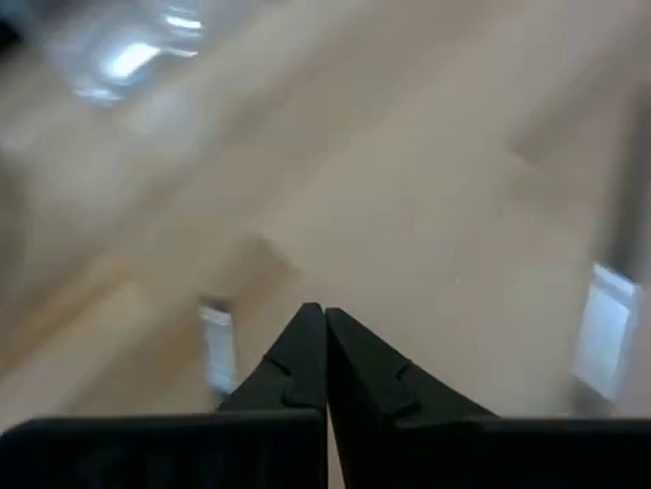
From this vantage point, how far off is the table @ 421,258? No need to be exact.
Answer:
The depth is 7in.
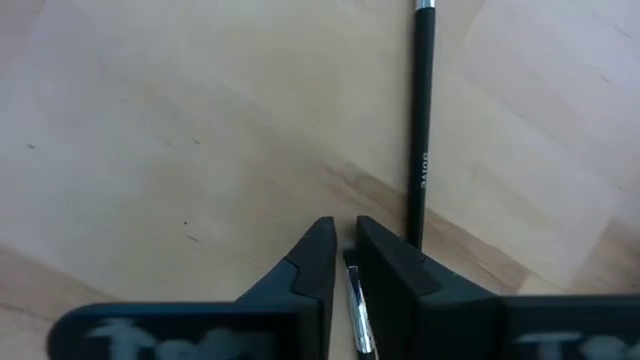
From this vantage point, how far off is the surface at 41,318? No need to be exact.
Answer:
The depth is 4in.
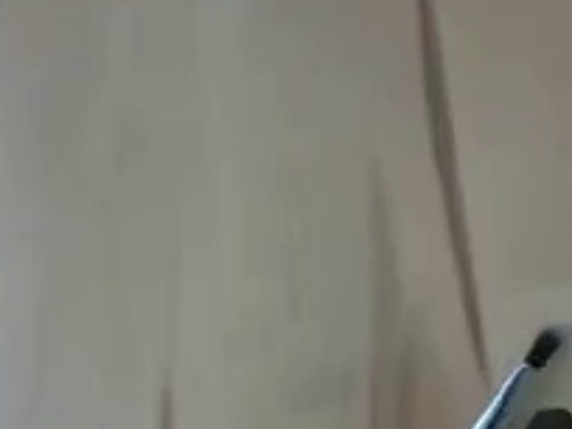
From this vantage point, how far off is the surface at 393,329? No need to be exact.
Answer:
The depth is 6in.
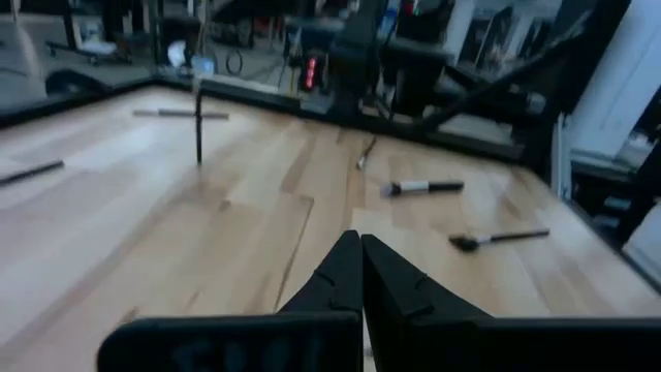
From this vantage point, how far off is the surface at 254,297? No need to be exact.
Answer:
The depth is 9in.
